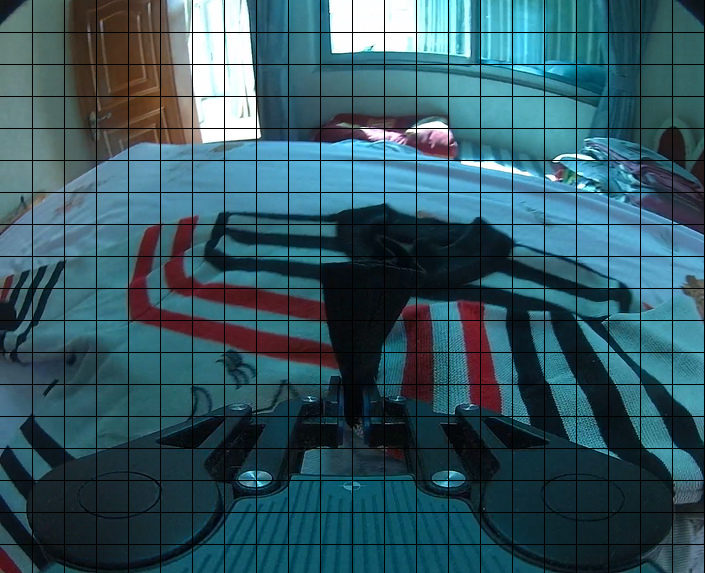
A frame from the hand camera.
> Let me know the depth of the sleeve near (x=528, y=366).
17.0cm.
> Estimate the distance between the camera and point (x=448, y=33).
128.0cm.
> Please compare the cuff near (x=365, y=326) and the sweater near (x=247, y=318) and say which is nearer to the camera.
The cuff.
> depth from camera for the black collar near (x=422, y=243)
25.4cm.
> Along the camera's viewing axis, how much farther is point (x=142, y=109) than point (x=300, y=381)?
141.3cm.
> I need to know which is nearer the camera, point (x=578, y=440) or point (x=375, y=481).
Point (x=375, y=481).
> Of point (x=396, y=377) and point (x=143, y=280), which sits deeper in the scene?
Point (x=143, y=280).
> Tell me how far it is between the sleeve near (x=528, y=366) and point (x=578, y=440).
5.5cm.
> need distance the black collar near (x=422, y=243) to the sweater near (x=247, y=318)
14.4cm.
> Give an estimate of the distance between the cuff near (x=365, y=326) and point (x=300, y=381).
7.5cm.
